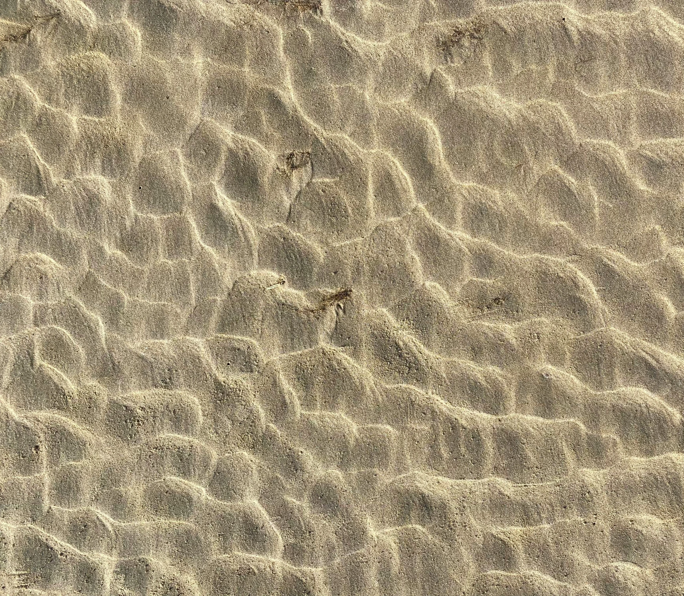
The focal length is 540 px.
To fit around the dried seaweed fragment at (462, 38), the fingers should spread 4 cm.
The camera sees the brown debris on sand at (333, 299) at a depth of 69 cm.
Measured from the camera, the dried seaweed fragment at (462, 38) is 68 cm away.
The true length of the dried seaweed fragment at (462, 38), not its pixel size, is 7 cm.
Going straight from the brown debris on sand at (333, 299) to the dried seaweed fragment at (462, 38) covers 37 cm.
